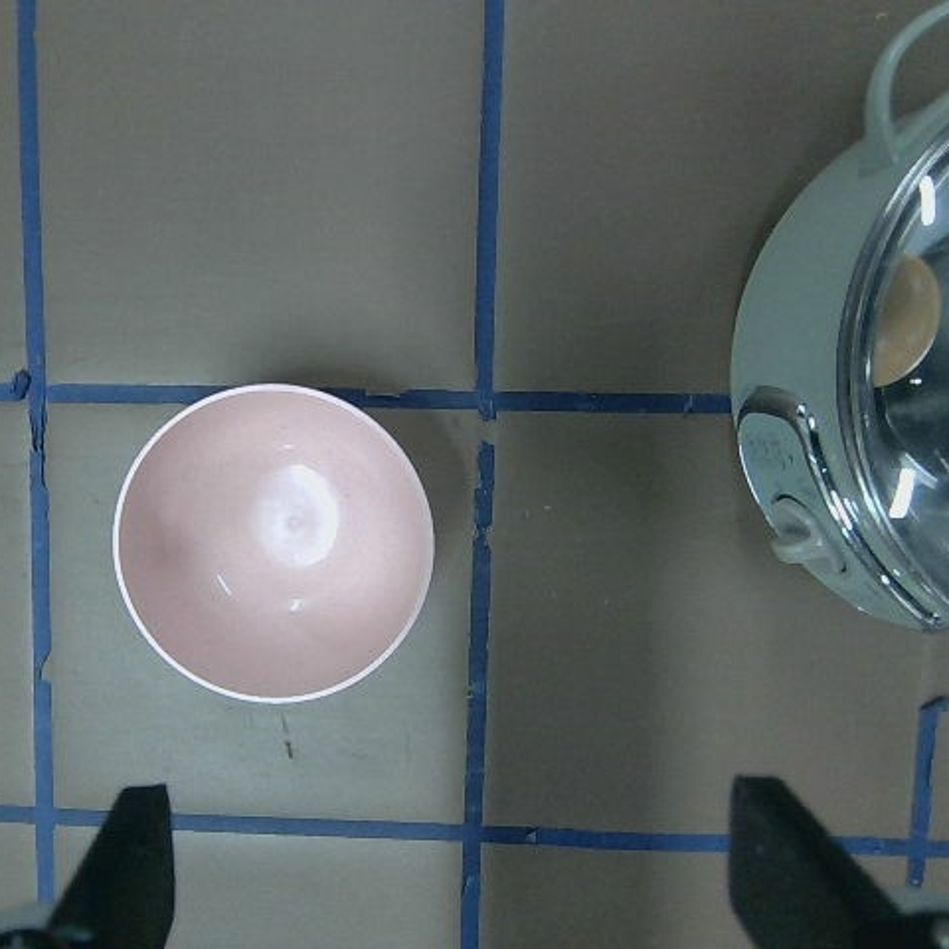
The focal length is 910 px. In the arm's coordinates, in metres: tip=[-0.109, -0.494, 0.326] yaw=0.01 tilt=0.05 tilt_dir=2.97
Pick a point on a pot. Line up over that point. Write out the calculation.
Pot: at (866, 345)
Going straight down, the gripper lands at: (430, 547)
Gap right in the picture ≈ 0.165 m
Gap up in the picture ≈ 0.087 m
Picture right, in the arm's axes = (cos(yaw), sin(yaw)) = (cos(0.01), sin(0.01)) = (1.000, 0.010)
Picture up, in the arm's axes = (-sin(yaw), cos(yaw)) = (-0.010, 1.000)
Move = gap right × picture right + gap up × picture up = 0.165 × (1.000, 0.010) + 0.087 × (-0.010, 1.000) = (0.164, 0.089) m
Goal = tip + move = (-0.109, -0.494) + (0.164, 0.089) = (0.055, -0.405) m
Distance to move = √(0.164² + 0.089²) = 0.187 m
Lined up to begin with (within 0.02 m)? 0.187 ≥ 0.02, so no
